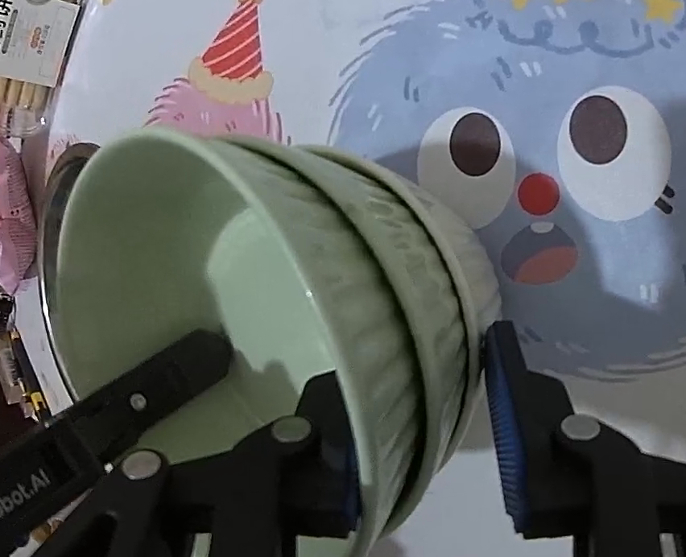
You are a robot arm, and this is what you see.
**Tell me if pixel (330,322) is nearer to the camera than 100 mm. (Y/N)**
Y

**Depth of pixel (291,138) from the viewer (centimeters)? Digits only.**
22.5

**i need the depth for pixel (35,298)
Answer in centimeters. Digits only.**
50.7

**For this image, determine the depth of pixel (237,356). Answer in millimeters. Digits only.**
167

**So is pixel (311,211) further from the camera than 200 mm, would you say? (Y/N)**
N

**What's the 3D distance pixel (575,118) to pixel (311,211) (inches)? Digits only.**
4.3

